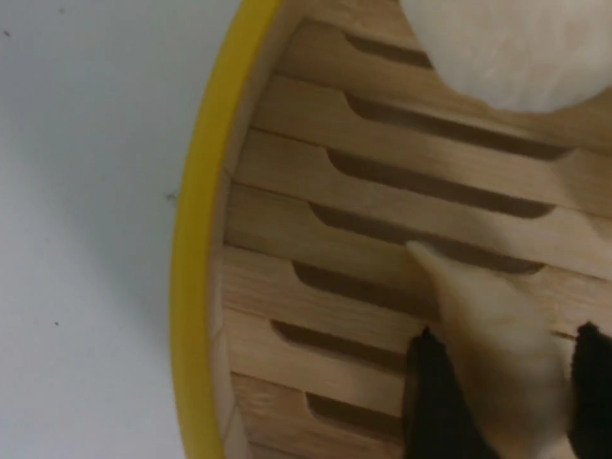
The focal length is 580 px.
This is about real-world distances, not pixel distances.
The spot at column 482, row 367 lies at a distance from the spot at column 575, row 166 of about 51 mm.
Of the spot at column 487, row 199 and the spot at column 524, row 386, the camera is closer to the spot at column 524, row 386.
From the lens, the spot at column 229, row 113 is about 101 mm away.
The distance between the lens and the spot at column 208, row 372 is 103 mm.
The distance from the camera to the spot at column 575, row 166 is 130 mm.
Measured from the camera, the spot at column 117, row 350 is 159 mm away.
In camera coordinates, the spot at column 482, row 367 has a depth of 111 mm.
